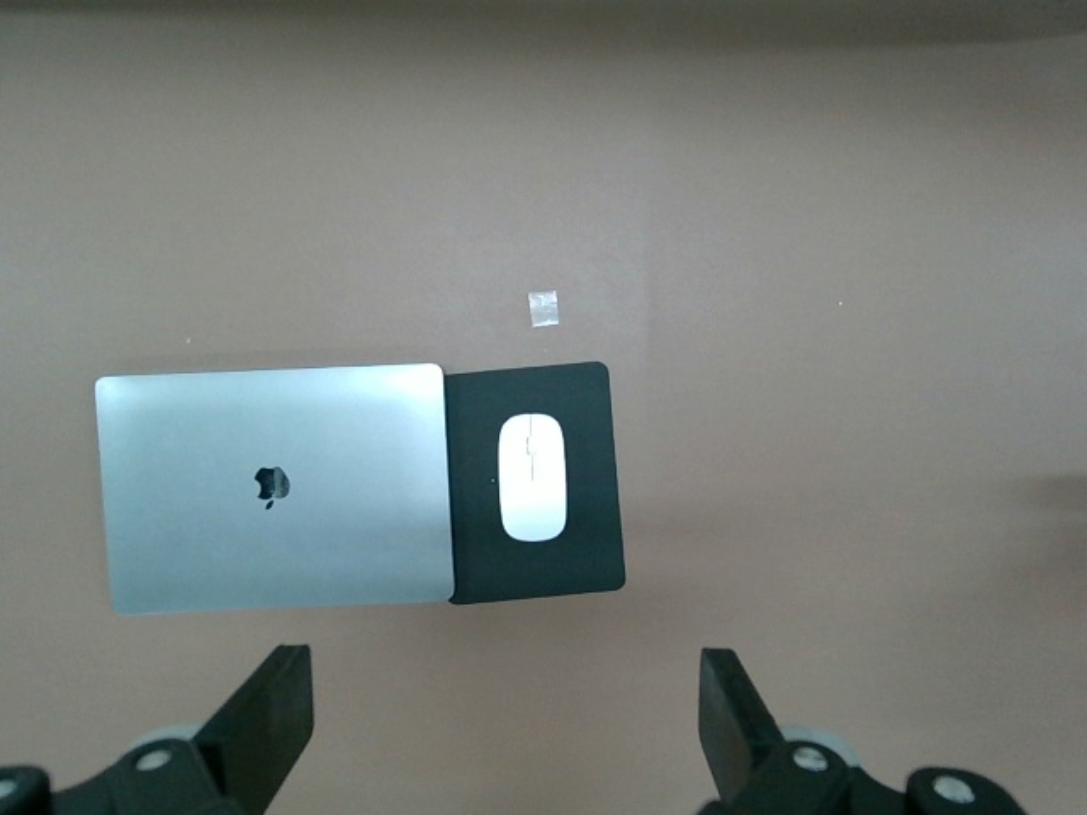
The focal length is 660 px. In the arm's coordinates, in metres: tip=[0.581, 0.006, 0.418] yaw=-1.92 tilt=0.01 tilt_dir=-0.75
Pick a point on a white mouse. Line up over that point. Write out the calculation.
White mouse: at (530, 440)
Going straight down, the gripper lands at: (535, 449)
Offset right in the picture ≈ -0.004 m
Offset up in the picture ≈ 0.008 m
Picture right, in the arm's axes = (cos(yaw), sin(yaw)) = (cos(-1.92), sin(-1.92)) = (-0.342, -0.940)
Picture up, in the arm's axes = (-sin(yaw), cos(yaw)) = (0.940, -0.342)
Move = offset right × picture right + offset up × picture up = -0.004 × (-0.342, -0.940) + 0.008 × (0.940, -0.342) = (0.009, 0.001) m
Target = tip + move = (0.581, 0.006) + (0.009, 0.001) = (0.590, 0.007) m
Length of the move = √(0.009² + 0.001²) = 0.009 m
Lined up before moving (within 0.02 m)? 0.009 < 0.02, so yes
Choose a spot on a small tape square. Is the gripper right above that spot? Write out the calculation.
Small tape square: at (540, 301)
Going straight down, the gripper lands at: (535, 449)
Offset right in the picture ≈ 0.008 m
Offset up in the picture ≈ 0.131 m
Picture right, in the arm's axes = (cos(yaw), sin(yaw)) = (cos(-1.92), sin(-1.92)) = (-0.342, -0.940)
Picture up, in the arm's axes = (-sin(yaw), cos(yaw)) = (0.940, -0.342)
Move = offset right × picture right + offset up × picture up = 0.008 × (-0.342, -0.940) + 0.131 × (0.940, -0.342) = (0.120, -0.052) m
Target = tip + move = (0.581, 0.006) + (0.120, -0.052) = (0.701, -0.046) m
Length of the move = √(0.120² + (-0.052)²) = 0.131 m
Lined up (within 0.02 m)? 0.131 ≥ 0.02, so no
